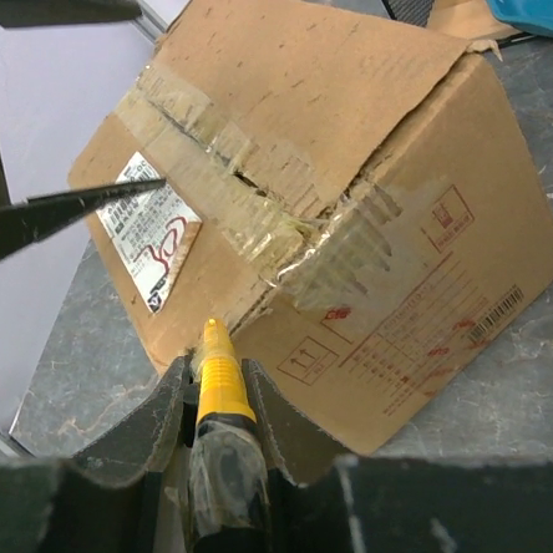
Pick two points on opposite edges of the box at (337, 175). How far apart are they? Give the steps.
Actual size ~ 18.1 cm
Edge pixels: (150, 357), (467, 49)
Apparent size = sqrt((467 - 150)**2 + (357 - 49)**2) = 442 px
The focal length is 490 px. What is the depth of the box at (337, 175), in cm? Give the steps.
Depth = focal length * actual size / apparent size = 490 * 18.1 / 442 = 20.1 cm
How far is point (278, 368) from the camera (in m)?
0.226
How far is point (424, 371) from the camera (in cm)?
29.1
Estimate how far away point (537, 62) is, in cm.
36.1
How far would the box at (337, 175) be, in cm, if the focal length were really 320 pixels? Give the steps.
Depth = focal length * actual size / apparent size = 320 * 18.1 / 442 = 13.1 cm
